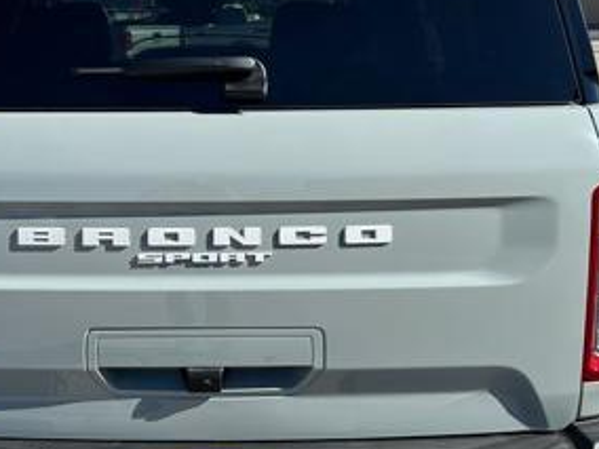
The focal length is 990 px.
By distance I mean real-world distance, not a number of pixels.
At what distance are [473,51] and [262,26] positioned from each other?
0.49 m

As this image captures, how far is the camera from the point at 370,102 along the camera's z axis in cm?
210

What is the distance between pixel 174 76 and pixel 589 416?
1.12m

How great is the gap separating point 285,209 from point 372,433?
50 centimetres

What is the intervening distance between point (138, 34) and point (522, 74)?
898 mm

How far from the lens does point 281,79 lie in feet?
6.89

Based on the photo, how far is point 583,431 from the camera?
218 centimetres

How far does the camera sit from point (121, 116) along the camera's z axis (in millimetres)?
2002

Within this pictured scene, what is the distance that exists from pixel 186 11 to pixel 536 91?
0.83 meters

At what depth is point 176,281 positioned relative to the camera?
1.98 m

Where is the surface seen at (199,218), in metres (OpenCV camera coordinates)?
(-0.20, -0.01, 1.98)

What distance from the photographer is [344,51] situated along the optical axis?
2.15 m

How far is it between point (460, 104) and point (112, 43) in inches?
30.0

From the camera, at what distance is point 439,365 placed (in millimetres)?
2092

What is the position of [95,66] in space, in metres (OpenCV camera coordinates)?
(-0.43, -0.34, 2.08)

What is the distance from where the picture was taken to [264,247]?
6.56 feet

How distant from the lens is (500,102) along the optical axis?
7.02 ft

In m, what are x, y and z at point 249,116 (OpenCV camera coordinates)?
(-0.10, -0.22, 2.03)
